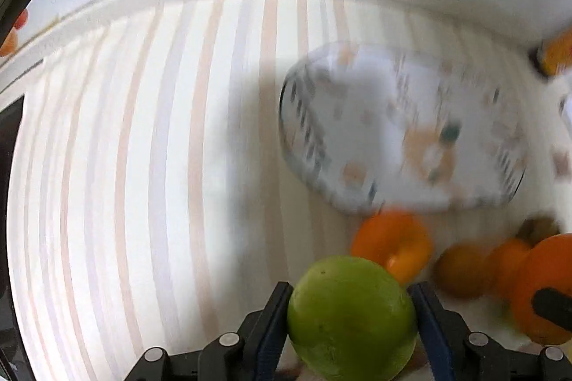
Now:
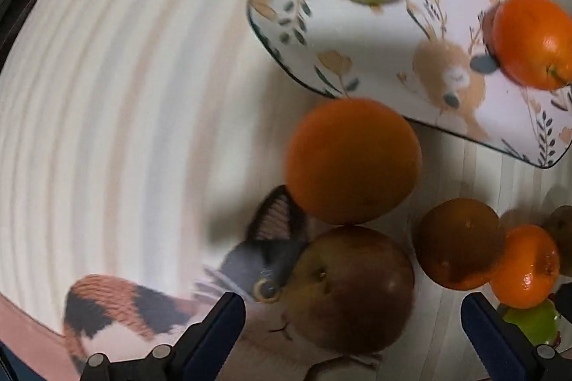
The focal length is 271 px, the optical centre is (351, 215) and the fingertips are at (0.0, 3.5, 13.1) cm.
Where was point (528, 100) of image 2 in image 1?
[486, 150]
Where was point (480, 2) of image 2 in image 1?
[437, 78]
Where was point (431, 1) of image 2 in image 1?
[402, 93]
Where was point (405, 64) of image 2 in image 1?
[399, 159]
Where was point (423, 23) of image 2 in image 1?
[401, 122]
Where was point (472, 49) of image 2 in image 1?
[439, 125]
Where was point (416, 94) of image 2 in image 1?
[411, 181]
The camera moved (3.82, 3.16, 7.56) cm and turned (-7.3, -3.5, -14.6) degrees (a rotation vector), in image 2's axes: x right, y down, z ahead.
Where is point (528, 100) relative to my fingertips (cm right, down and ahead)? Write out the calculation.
In image 1: (486, 150)
Lens distortion: too large to triangulate
Depth by eye: about 18.2 cm
Right of the camera: about 15.3 cm
Down from the camera: about -10.0 cm
From the fingertips = (right, down, depth) - fingertips = (15.3, -10.0, 18.2) - (0.0, 3.5, 13.1) = (15.3, -13.5, 5.1) cm
Would the fingertips close on that exact spot? no
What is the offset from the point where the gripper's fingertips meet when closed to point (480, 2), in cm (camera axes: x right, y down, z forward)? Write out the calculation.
In image 1: (437, 78)
Lens distortion: too large to triangulate
Depth by eye: about 15.7 cm
Right of the camera: about 11.0 cm
Down from the camera: about -18.2 cm
From the fingertips = (right, down, depth) - fingertips = (11.0, -18.2, 15.7) - (0.0, 3.5, 13.1) = (11.0, -21.7, 2.6) cm
Would the fingertips close on that exact spot? no
